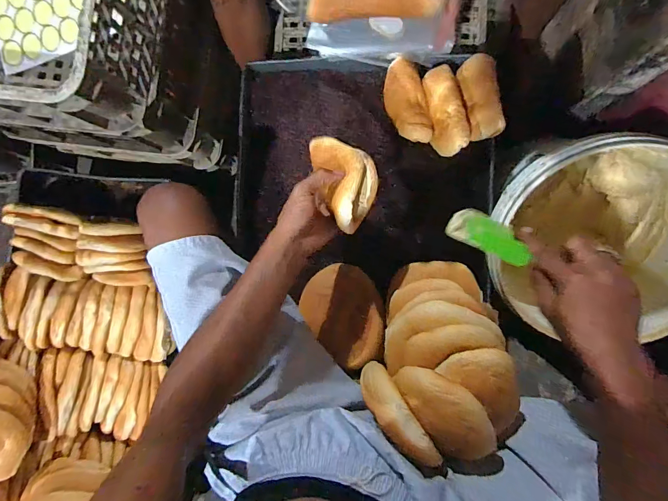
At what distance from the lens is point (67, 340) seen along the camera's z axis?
74.9 cm

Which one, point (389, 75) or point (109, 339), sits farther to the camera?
point (109, 339)

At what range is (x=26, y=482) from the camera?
0.71m

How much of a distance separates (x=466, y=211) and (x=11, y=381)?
0.85 metres

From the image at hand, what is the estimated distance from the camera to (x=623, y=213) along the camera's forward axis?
73.3 cm

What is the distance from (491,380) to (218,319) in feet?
1.05

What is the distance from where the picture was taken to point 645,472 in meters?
0.35

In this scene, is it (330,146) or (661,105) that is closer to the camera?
(330,146)

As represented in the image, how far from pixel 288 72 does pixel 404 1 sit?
337mm

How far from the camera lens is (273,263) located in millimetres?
465

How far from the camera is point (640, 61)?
0.57 m

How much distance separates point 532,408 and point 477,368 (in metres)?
0.15

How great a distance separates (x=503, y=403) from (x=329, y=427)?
213 mm

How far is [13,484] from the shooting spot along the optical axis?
687mm

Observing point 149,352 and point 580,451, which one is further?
point 149,352

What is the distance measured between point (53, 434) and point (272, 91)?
79.0cm

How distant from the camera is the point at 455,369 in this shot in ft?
1.44

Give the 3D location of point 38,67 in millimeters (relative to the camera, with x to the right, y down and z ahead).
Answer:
(-469, -291, 599)

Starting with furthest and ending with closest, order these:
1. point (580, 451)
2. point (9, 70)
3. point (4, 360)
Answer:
point (4, 360)
point (9, 70)
point (580, 451)

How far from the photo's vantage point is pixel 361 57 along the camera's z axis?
0.68 m

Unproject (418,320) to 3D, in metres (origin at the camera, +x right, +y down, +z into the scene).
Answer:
(0.106, 0.087, 0.470)

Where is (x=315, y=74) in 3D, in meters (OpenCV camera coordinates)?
(-0.034, -0.328, 0.700)

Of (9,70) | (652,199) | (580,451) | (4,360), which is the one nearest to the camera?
(580,451)
